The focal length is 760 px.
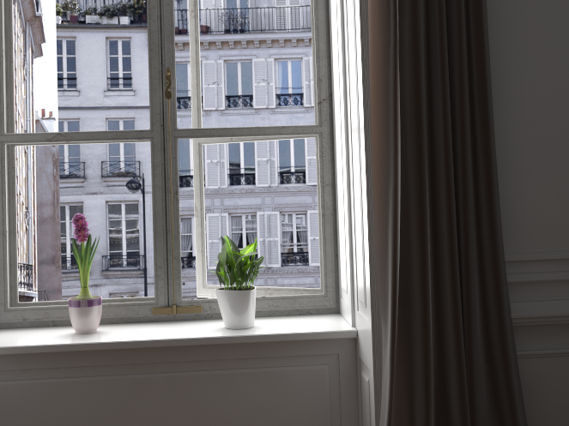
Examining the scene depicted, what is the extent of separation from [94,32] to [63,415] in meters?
3.81

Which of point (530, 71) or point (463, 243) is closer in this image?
point (463, 243)

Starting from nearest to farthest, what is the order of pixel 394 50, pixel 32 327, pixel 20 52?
pixel 394 50, pixel 32 327, pixel 20 52

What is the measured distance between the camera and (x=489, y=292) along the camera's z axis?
2533mm

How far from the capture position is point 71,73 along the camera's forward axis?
5.91m

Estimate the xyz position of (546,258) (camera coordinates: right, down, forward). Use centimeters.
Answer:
(91, 16, 265)

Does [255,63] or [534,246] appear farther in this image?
[255,63]

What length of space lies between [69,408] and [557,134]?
6.72ft

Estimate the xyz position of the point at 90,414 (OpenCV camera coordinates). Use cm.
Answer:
(-73, 75, 291)

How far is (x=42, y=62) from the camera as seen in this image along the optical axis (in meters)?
5.86

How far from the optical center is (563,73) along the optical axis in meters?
2.65

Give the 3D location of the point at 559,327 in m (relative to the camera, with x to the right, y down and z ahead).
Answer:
(0.95, 0.40, 2.67)

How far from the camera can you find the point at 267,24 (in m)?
6.07

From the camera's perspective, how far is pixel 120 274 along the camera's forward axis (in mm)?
6039

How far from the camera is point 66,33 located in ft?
19.3

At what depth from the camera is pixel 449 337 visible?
98.3 inches

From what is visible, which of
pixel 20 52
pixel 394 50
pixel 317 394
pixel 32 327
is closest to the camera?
pixel 394 50

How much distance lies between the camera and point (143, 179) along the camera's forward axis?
6043 mm

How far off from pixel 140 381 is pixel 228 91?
3557mm

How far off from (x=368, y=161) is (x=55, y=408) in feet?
4.90

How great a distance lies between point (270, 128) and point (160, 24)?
2.13ft

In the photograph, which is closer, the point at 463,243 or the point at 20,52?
the point at 463,243

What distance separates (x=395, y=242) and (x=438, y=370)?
1.48 ft
